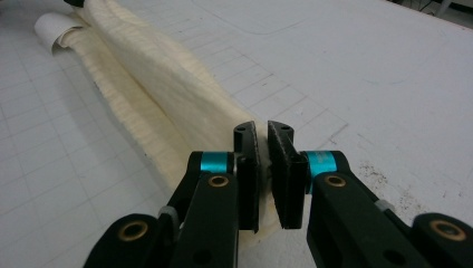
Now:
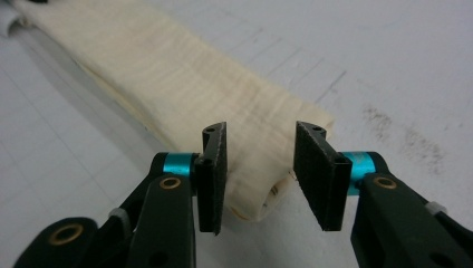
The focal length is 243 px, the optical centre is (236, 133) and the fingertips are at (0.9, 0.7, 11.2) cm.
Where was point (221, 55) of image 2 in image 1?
[229, 95]
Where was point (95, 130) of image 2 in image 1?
[101, 153]
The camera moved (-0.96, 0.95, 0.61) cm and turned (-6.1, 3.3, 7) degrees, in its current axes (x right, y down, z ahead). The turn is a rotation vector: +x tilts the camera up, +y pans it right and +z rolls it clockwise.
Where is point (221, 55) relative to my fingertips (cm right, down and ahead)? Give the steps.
Same point in image 1: (229, 95)
Lens distortion: small
Corrected for the turn = (229, 95) rotated by (6.1, -3.3, -7) degrees = (208, 70)
Parallax in y = 70 - 55 = 15 px
Pixels from centre = 70 - 133 = -63 px
Depth = (focal length * move down - pixels from centre * move ahead) / parallax = (243 * 0.95 - (-63) * 0.61) / 15 = (230.85 - (-38.43)) / 15 = 269.28 / 15 = 18.0 cm
Right of the camera = (x - centre x) * depth / focal length = (221 - 236) * 18.0 / 243 = -1.1 cm
Down from the camera = (y - centre y) * depth / focal length = (55 - 133) * 18.0 / 243 = -5.8 cm
Offset = (right, down, depth) - fingertips = (-1.1, -5.8, 18.0) - (0.9, 0.7, 11.2) = (-2.0, -6.5, 6.8) cm
Between the fingers? no
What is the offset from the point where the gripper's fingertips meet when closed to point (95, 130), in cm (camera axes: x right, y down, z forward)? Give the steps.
Same point in image 1: (101, 153)
Lens distortion: small
Corrected for the turn = (101, 153) rotated by (6.1, -3.3, -7) degrees = (85, 145)
Parallax in y = 145 - 130 = 15 px
Pixels from centre = 145 - 133 = 12 px
Depth = (focal length * move down - pixels from centre * move ahead) / parallax = (243 * 0.95 - 12 * 0.61) / 15 = (230.85 - 7.32) / 15 = 223.53 / 15 = 14.9 cm
Right of the camera = (x - centre x) * depth / focal length = (95 - 236) * 14.9 / 243 = -8.6 cm
Down from the camera = (y - centre y) * depth / focal length = (130 - 133) * 14.9 / 243 = -0.2 cm
Offset = (right, down, depth) - fingertips = (-8.6, -0.2, 14.9) - (0.9, 0.7, 11.2) = (-9.5, -0.9, 3.7) cm
Between the fingers? no
